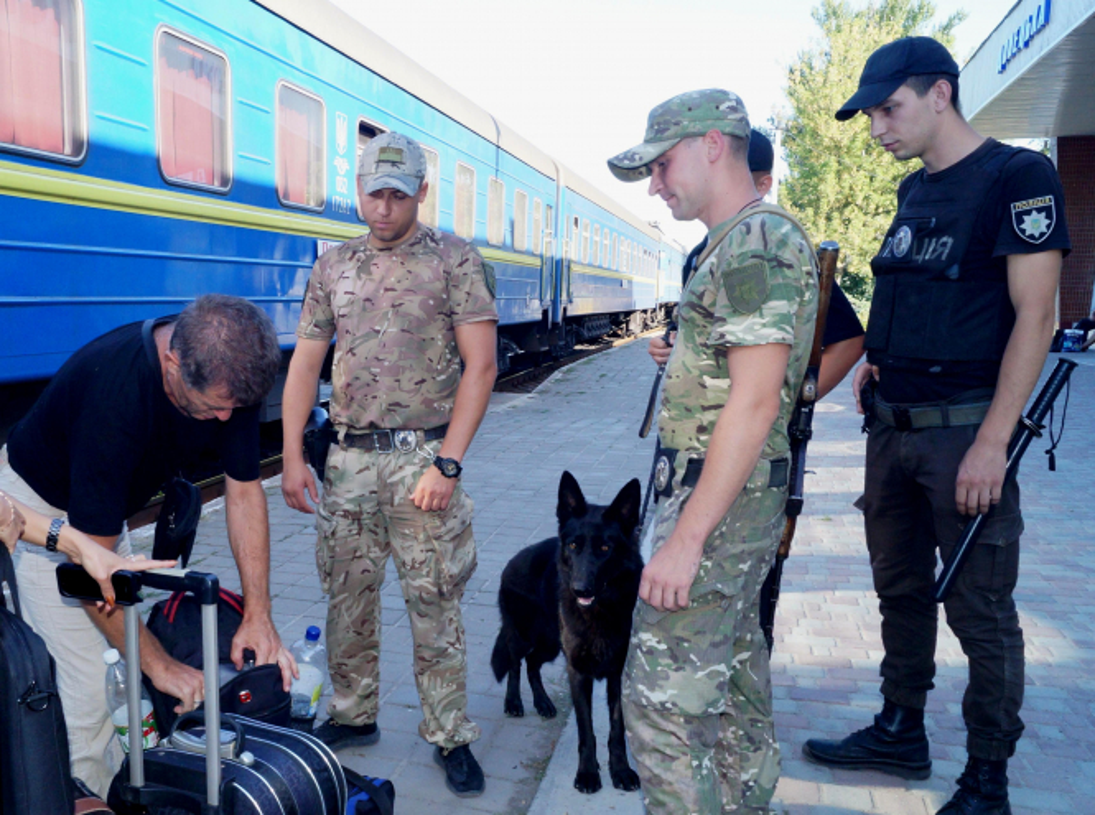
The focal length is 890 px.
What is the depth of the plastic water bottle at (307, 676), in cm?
252.9
